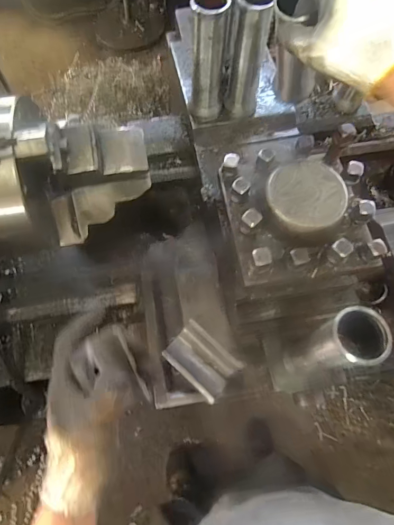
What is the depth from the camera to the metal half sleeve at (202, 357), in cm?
50.6
